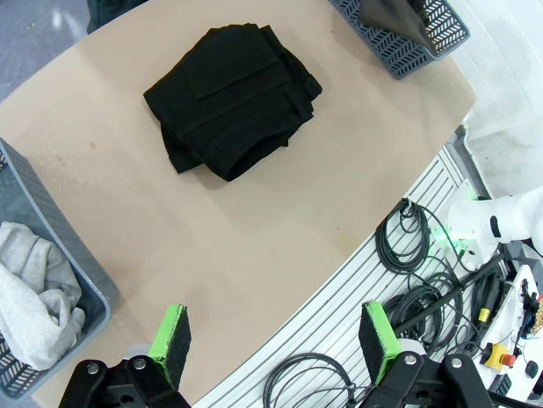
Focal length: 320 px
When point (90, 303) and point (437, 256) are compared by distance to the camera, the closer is point (90, 303).
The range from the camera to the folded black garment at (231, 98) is 0.412 meters.
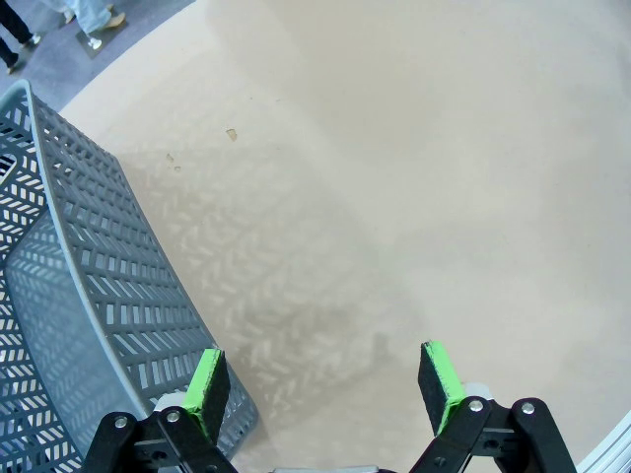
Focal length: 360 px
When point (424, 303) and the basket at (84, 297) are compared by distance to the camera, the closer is the basket at (84, 297).
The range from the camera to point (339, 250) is 0.252 meters.
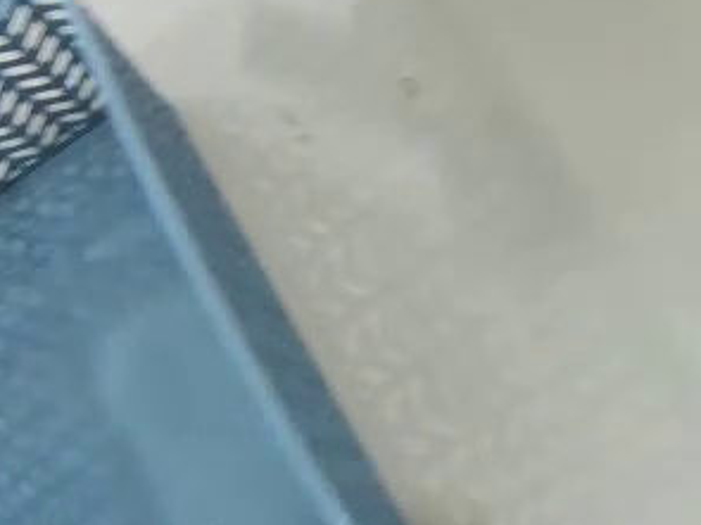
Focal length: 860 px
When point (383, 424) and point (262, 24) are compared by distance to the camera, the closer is point (383, 424).
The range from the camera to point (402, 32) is 0.399 meters.
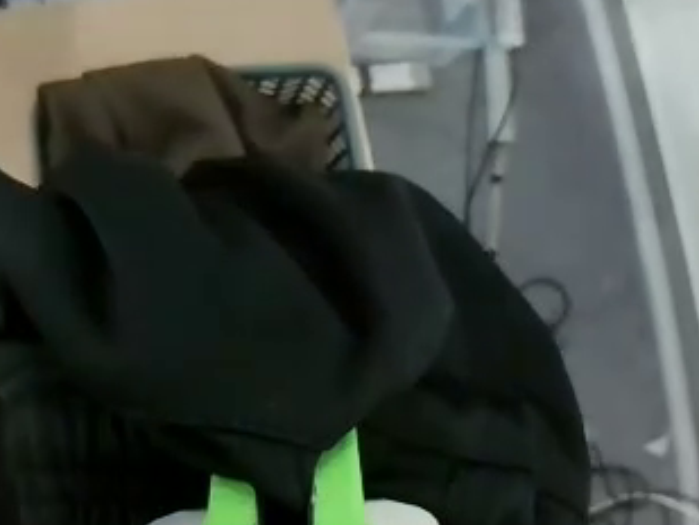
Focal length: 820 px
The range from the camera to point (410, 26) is 1.769 meters.
